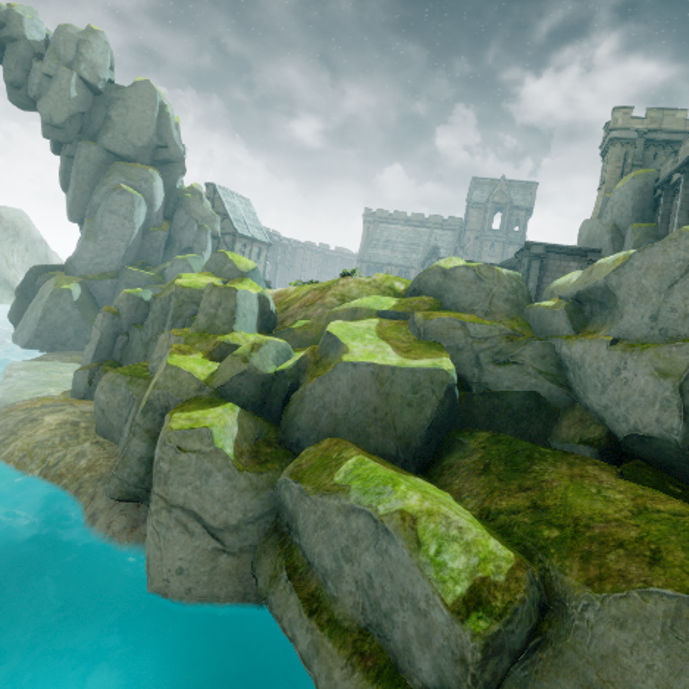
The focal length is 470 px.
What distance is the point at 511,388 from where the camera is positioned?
14.4m

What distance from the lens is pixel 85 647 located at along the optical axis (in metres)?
12.1

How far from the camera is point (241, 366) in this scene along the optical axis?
14.5 meters

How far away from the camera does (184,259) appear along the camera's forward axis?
4148cm

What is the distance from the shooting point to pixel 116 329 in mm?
25813

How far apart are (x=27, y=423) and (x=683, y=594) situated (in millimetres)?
22355

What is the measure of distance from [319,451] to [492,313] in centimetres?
783

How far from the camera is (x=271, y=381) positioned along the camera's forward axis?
48.6ft

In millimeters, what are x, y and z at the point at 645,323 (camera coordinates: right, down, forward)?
(7456, -524, 11072)

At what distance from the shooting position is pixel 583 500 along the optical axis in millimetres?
9340

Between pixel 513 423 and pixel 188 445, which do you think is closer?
pixel 188 445

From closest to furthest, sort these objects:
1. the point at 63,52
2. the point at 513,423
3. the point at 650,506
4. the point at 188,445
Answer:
the point at 650,506
the point at 188,445
the point at 513,423
the point at 63,52

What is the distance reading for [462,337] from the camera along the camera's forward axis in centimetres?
1540

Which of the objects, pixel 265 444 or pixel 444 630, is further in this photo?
pixel 265 444

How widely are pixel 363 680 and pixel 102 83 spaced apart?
1964 inches

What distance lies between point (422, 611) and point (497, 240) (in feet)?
214

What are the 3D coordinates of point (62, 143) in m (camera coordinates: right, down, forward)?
(-25.11, -18.21, 42.63)

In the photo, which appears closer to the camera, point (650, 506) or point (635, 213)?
point (650, 506)

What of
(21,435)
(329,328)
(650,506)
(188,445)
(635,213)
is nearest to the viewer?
(650,506)

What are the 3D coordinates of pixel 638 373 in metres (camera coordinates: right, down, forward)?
(6.89, 0.67, 10.61)

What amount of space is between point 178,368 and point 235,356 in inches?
70.2

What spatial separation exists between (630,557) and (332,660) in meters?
5.45

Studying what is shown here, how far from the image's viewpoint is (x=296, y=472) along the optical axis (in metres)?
11.8
